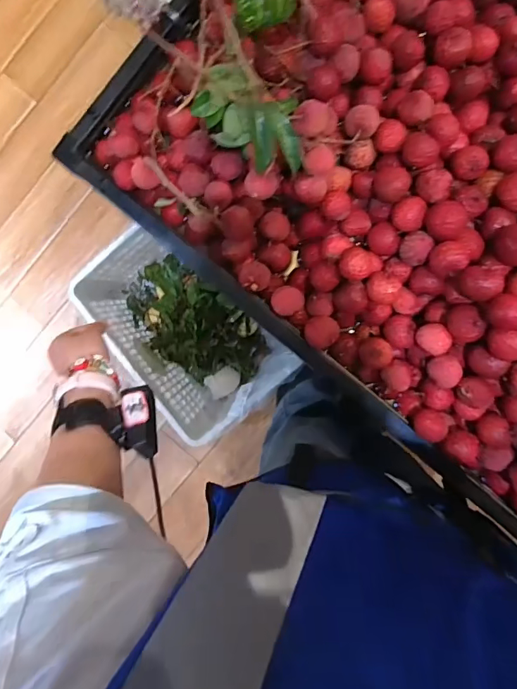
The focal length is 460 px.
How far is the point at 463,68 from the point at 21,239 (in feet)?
3.91

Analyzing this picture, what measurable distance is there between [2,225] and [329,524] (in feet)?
4.23

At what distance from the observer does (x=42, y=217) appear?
49.03 inches

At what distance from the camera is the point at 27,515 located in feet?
1.06

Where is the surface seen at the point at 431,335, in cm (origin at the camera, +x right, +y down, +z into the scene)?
(16.7, -1.2, 44.9)

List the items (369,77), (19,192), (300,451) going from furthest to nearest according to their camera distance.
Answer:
(19,192)
(300,451)
(369,77)

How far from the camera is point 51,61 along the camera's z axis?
3.806 ft

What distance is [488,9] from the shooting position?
1.445ft

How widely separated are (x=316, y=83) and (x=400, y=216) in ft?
0.49

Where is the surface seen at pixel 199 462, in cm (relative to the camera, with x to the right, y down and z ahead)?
(-15.8, 30.1, 124.1)

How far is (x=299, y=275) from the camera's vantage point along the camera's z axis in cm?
49.6

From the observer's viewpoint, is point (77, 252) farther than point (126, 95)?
Yes

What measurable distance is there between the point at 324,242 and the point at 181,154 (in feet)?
0.58

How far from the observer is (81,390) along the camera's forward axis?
1.511 feet

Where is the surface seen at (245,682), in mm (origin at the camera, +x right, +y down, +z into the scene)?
(-6, 135, 202)

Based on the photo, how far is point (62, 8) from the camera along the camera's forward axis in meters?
1.12

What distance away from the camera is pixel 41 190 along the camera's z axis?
1.23m

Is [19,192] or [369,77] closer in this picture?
[369,77]

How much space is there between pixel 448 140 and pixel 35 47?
123.5cm

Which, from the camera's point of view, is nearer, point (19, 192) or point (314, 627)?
point (314, 627)

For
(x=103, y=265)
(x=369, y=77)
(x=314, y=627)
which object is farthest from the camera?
(x=103, y=265)

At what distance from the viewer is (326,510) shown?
315 millimetres

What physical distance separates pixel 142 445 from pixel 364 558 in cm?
24.1
